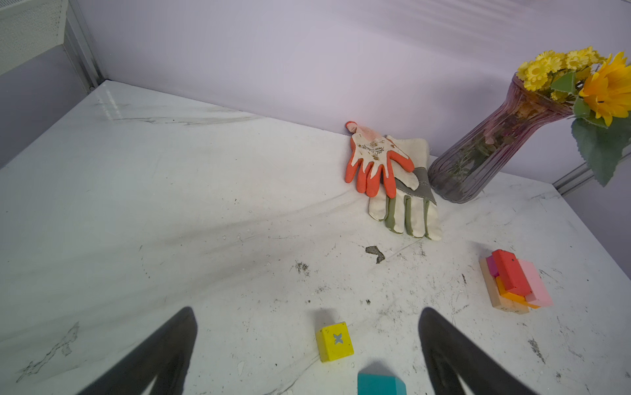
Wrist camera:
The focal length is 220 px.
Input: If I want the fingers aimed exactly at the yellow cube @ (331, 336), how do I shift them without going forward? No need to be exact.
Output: Translate 3 centimeters right and 15 centimeters down.
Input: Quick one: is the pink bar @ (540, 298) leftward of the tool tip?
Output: No.
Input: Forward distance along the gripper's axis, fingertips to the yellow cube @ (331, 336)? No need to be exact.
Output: The yellow cube @ (331, 336) is 9 centimeters ahead.
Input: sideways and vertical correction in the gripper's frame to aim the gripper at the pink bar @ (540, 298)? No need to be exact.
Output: The gripper should go 33 centimeters right and 18 centimeters down.
